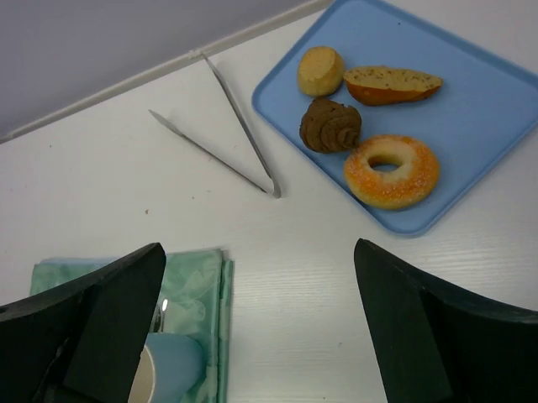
I want the one farther from the camera, the pale round bun at [319, 70] or the brown swirled pastry at [329, 126].
A. the brown swirled pastry
B. the pale round bun

B.

What gripper opening do I need for the bread at [392, 84]?
A. 41 mm
B. 20 mm
C. 10 mm
D. 84 mm

A.

How long do you think the bread at [392, 84] is?
A. 63 mm
B. 169 mm
C. 103 mm
D. 38 mm

C.

how far away is the brown swirled pastry at [329, 126] from the blue tray at [479, 101]
A. 167 mm
B. 78 mm

A.

How far is the bread at [392, 84] from where the picture was taken?
A. 179 mm
B. 370 mm

B.

